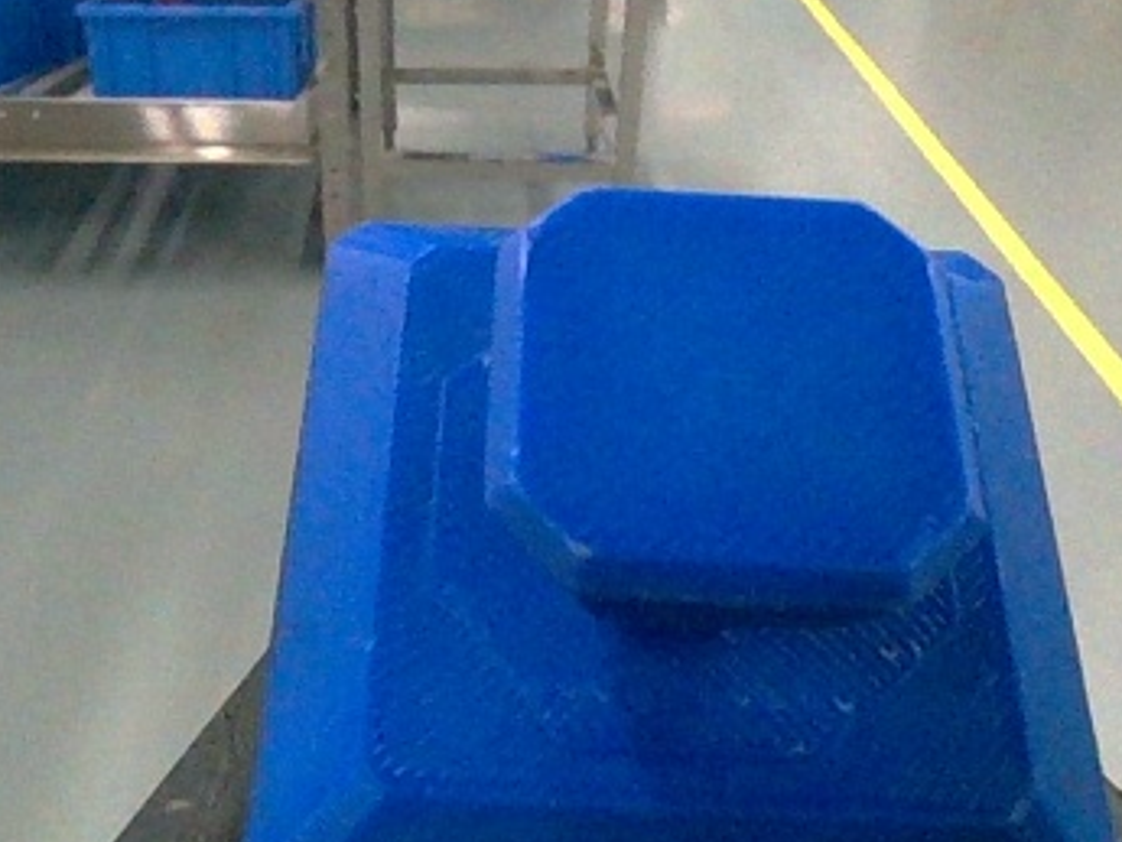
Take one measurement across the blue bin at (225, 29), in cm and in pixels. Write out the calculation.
Actual span ≈ 35.1 cm
Edge pixels: (86, 29), (310, 29)
Span in the image = 310 - 86 = 224 px
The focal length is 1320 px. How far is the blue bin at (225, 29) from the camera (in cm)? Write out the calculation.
Distance from the camera = focal length × actual span / span in the image = 1320 × 35.1 / 224 = 206.8 cm
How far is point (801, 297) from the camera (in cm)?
6.8
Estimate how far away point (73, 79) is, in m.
2.267
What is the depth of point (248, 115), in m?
2.124
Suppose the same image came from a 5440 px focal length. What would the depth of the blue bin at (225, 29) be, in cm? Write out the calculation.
Distance from the camera = focal length × actual span / span in the image = 5440 × 35.1 / 224 = 852.4 cm
